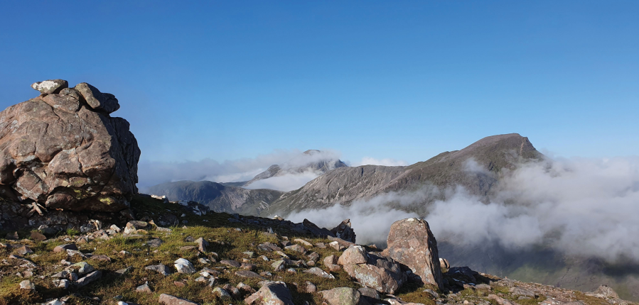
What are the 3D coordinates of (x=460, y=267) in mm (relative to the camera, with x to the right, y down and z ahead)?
(13650, 11146, 31328)

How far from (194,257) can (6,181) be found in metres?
18.5

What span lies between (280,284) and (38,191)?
2232 cm

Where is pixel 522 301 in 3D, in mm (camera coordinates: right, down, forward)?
(13620, 10024, 21750)

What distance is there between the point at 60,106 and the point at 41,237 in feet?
41.5

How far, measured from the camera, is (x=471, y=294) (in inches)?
887

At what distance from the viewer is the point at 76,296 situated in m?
12.5

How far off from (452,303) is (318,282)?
8423 millimetres

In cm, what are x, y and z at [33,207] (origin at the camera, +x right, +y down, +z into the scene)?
(-2225, 428, 2522)

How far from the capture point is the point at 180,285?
1466 cm

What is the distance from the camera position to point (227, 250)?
70.3 feet

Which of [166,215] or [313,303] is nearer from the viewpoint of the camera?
[313,303]

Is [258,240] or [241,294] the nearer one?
[241,294]

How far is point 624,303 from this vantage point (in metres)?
23.2

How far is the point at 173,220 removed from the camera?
101ft

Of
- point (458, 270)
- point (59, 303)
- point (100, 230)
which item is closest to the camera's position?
point (59, 303)

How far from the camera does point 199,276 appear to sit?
622 inches

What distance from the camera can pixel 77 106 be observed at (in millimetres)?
28922

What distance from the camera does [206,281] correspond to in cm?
1523

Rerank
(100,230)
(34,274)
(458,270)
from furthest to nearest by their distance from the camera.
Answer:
(458,270), (100,230), (34,274)

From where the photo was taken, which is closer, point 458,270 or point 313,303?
point 313,303

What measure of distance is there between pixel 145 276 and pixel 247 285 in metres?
4.80

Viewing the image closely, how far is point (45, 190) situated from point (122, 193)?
516 cm
